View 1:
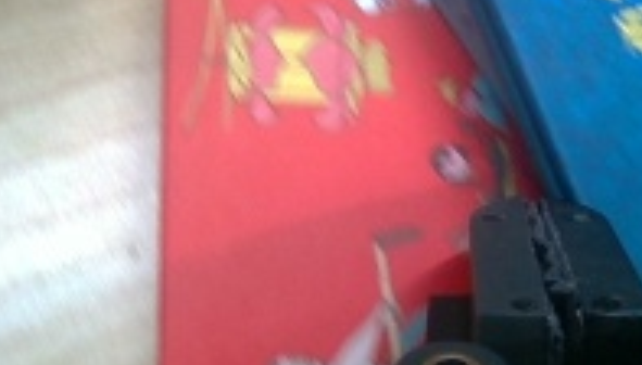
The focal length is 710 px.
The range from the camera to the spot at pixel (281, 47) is 5in.
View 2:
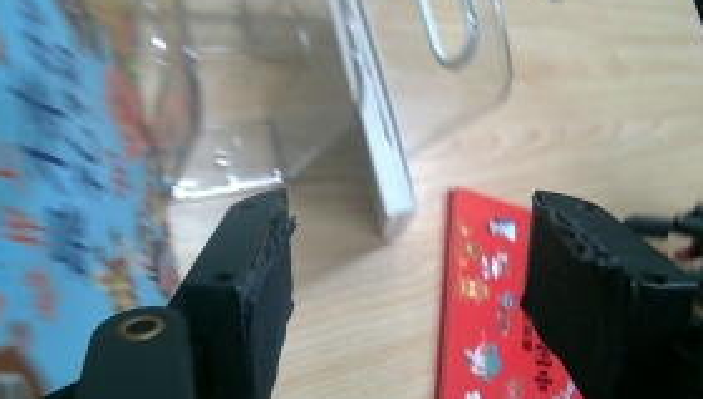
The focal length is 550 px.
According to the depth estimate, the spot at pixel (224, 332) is 3in from the camera.
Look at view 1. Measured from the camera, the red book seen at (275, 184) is 4in away.
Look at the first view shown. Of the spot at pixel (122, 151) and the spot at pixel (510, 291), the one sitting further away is the spot at pixel (122, 151).
